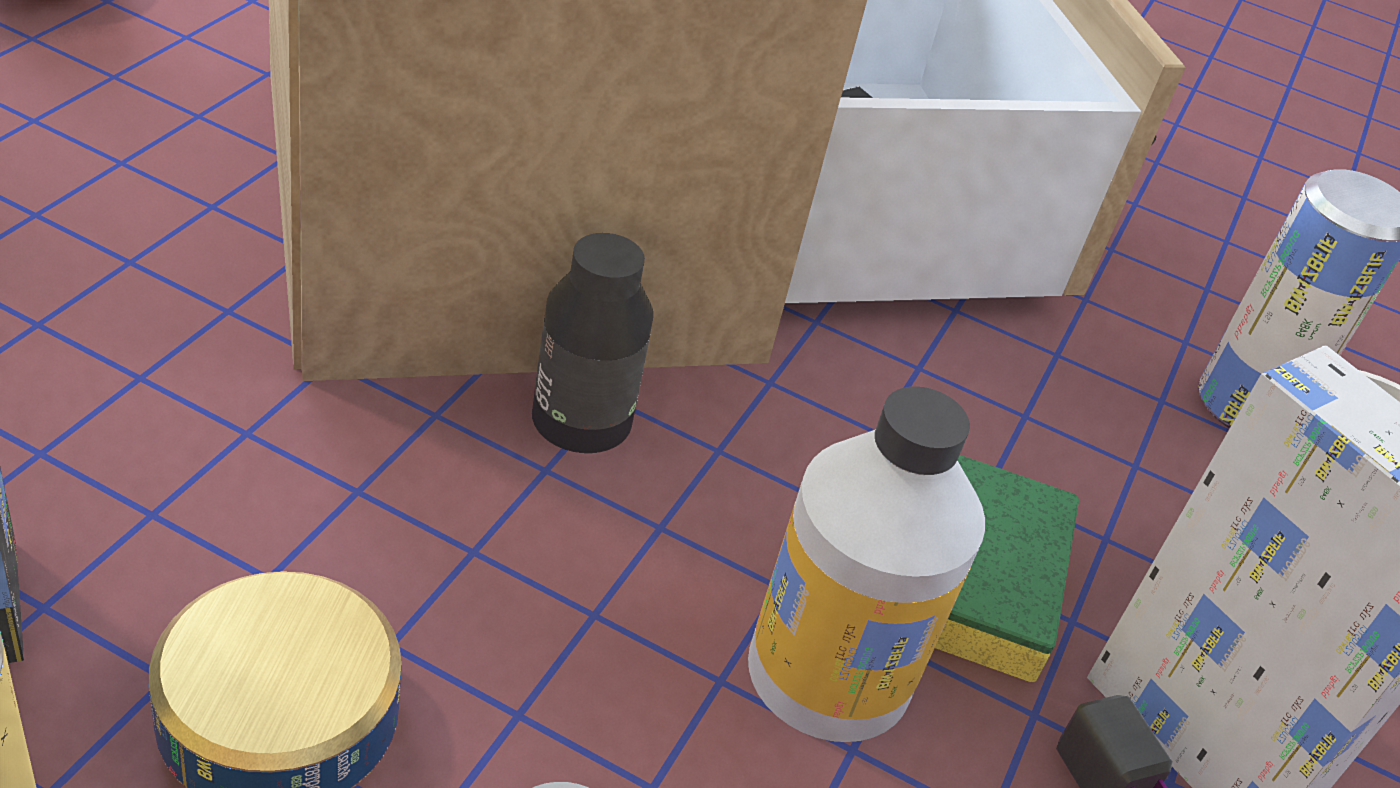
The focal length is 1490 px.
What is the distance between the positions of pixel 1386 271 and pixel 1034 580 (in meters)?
0.231

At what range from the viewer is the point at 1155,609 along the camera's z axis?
0.577m

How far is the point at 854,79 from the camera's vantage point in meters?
0.910

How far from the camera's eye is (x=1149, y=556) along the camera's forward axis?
0.680 m

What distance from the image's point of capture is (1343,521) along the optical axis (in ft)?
1.625

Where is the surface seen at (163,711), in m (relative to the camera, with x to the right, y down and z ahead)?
(-0.179, 0.106, 0.498)

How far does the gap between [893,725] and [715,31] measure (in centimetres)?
28.4

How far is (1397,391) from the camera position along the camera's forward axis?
620mm

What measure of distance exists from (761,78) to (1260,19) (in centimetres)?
66.6

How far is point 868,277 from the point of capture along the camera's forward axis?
74.7 cm

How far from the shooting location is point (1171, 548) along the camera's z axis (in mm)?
561

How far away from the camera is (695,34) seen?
0.594 metres

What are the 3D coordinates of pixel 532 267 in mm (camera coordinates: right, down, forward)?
(-74, -56, 656)

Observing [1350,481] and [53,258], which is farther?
[53,258]

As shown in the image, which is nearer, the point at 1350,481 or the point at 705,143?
the point at 1350,481

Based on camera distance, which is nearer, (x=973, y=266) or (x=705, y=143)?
(x=705, y=143)

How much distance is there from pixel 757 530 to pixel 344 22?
0.271 m
